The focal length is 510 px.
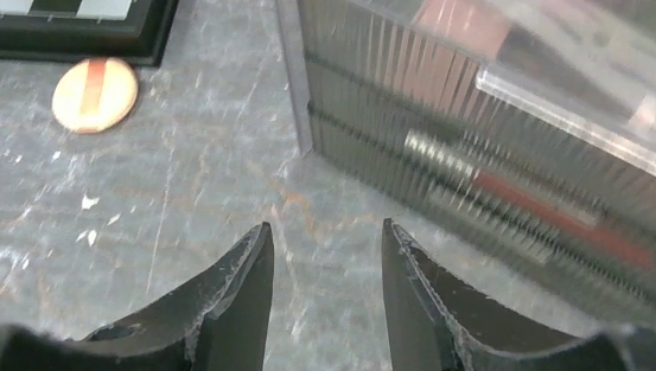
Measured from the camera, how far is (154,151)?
35.0 centimetres

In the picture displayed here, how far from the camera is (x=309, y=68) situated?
0.250m

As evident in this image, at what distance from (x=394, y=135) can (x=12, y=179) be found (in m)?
0.262

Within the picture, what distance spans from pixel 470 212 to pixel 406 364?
0.626 ft

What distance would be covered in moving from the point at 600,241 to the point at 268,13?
0.287 m

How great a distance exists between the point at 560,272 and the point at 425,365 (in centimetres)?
22.5

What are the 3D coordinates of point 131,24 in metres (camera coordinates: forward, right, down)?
(0.348, -0.134, -0.110)

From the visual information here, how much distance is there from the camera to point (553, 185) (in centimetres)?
21.2

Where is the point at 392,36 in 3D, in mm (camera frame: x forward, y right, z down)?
(196, 25, -57)

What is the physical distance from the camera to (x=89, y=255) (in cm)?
32.1

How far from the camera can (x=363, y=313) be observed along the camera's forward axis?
30.1 cm

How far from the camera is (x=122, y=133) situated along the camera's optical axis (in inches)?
14.06

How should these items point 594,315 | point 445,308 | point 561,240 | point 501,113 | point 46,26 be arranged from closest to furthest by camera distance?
1. point 445,308
2. point 501,113
3. point 561,240
4. point 594,315
5. point 46,26

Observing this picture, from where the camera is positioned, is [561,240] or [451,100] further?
[561,240]

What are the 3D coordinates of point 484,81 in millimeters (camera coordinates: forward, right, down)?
(175, 54, -36)

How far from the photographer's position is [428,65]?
0.196 m

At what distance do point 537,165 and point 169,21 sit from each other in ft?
0.992

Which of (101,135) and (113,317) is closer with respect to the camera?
(113,317)

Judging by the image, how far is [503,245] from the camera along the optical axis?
288 millimetres

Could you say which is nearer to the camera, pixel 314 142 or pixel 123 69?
pixel 314 142

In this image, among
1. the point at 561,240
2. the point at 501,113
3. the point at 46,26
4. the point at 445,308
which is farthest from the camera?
the point at 46,26

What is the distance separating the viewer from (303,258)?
316 mm

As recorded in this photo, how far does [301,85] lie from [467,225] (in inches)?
4.87
